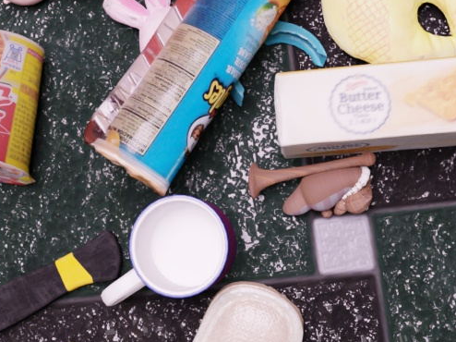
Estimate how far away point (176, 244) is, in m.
0.629
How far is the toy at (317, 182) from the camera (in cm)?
68.1
